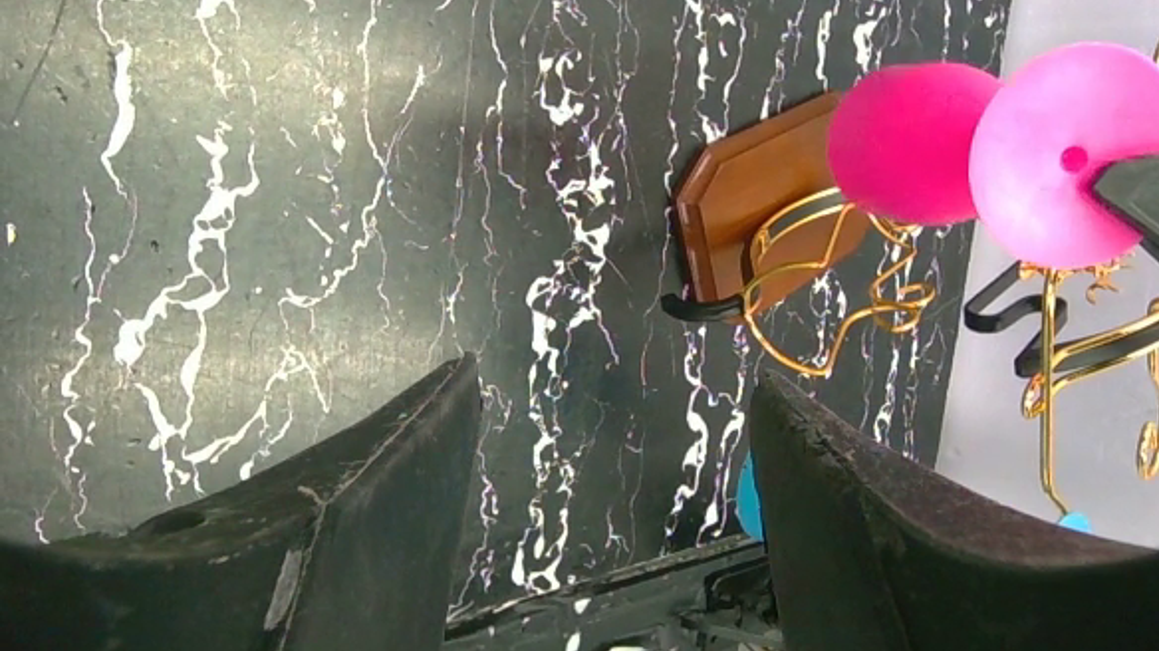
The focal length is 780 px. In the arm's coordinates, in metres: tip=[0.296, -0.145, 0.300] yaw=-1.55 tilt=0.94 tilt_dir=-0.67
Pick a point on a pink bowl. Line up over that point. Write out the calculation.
Pink bowl: pixel (901, 130)
Where the gripper would land: (226, 232)
Offset right in the picture ≈ 0.219 m
Offset up in the picture ≈ 0.046 m
Picture right, in the arm's axes = (cos(yaw), sin(yaw)) = (cos(-1.55), sin(-1.55)) = (0.021, -1.000)
Picture up, in the arm's axes = (-sin(yaw), cos(yaw)) = (1.000, 0.021)
Move = offset right × picture right + offset up × picture up = 0.219 × (0.021, -1.000) + 0.046 × (1.000, 0.021) = (0.051, -0.218) m
Goal = tip + move = (0.296, -0.145) + (0.051, -0.218) = (0.347, -0.363) m
Length of the move = √(0.051² + (-0.218)²) = 0.224 m
Lined up to begin with (within 0.02 m)? 0.224 ≥ 0.02, so no
